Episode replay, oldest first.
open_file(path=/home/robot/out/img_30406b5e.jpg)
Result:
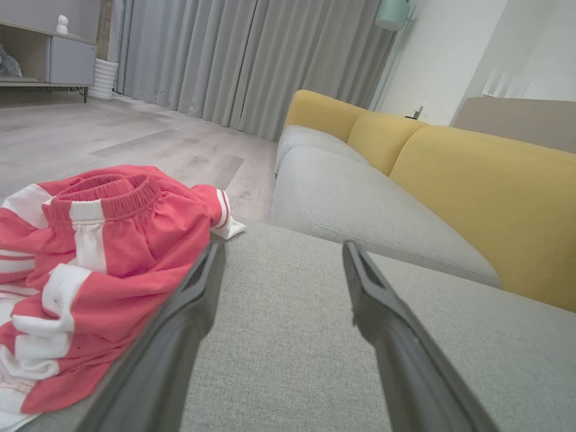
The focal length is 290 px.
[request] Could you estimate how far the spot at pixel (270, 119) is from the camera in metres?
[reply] 3.66
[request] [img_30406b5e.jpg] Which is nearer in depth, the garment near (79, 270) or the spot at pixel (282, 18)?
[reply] garment near (79, 270)
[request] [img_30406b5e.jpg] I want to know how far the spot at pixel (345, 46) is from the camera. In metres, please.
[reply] 3.40
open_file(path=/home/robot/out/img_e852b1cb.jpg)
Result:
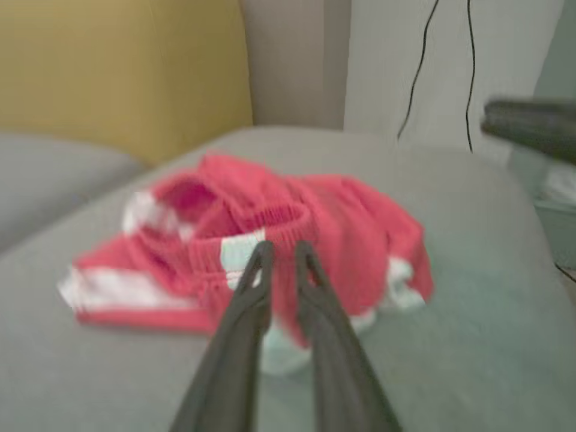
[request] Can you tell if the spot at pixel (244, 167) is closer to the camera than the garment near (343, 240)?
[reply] no
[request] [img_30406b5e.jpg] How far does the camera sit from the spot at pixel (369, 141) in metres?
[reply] 2.20
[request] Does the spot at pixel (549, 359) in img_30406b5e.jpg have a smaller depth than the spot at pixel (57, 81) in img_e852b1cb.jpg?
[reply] yes
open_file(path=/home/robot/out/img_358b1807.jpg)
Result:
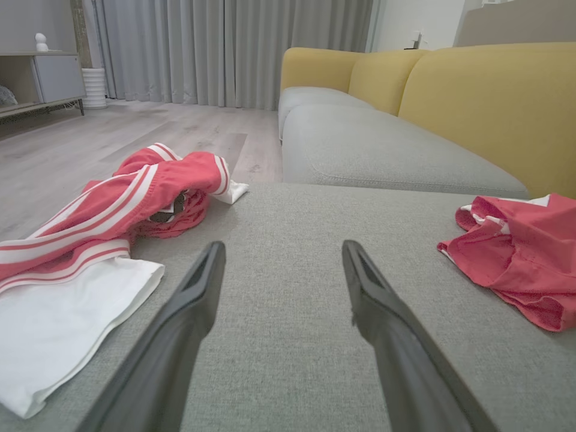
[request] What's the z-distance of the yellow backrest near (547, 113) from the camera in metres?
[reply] 0.73
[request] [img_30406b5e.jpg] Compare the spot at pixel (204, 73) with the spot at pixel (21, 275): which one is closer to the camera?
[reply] spot at pixel (21, 275)
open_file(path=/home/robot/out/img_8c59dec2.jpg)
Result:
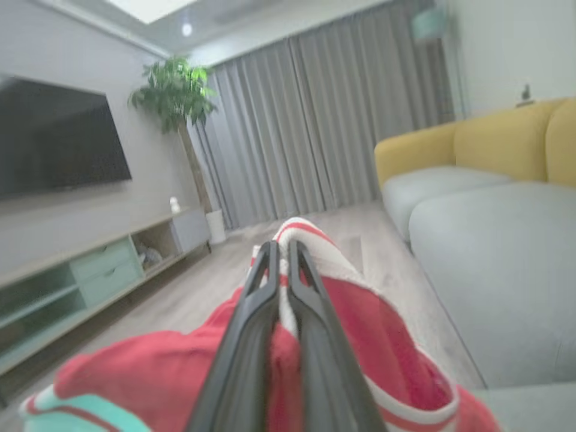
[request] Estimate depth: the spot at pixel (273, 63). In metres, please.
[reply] 3.51
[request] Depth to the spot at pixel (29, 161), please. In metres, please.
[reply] 1.69
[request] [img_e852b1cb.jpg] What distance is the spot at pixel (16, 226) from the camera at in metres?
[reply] 0.38
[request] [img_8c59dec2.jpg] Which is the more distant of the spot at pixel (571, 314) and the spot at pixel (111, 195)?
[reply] spot at pixel (111, 195)
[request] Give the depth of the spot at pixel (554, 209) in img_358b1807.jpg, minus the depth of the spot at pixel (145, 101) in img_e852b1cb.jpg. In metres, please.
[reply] -0.28
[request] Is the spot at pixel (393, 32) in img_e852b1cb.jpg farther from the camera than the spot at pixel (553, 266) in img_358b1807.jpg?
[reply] yes
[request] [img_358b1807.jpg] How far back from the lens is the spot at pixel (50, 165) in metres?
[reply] 1.47
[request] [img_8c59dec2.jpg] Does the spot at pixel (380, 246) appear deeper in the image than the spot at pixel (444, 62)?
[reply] no
